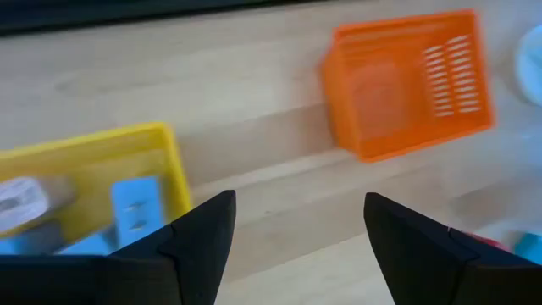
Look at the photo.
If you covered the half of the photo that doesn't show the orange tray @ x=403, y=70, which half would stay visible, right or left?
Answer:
right
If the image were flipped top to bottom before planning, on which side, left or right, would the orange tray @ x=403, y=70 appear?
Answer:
right
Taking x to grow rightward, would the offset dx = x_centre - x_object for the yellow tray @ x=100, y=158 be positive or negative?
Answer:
positive
